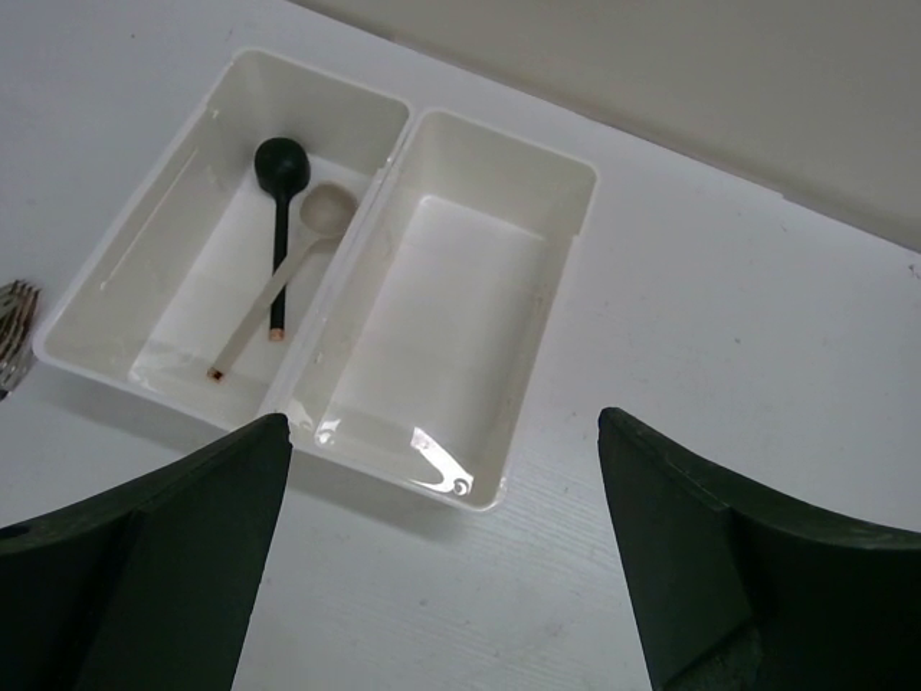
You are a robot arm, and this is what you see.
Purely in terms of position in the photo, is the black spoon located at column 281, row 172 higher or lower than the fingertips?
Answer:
Higher.
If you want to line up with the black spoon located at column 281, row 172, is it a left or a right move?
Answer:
Left.
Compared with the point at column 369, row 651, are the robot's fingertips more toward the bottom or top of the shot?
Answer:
Top.
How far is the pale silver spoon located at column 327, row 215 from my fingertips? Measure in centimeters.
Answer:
35.4 cm.
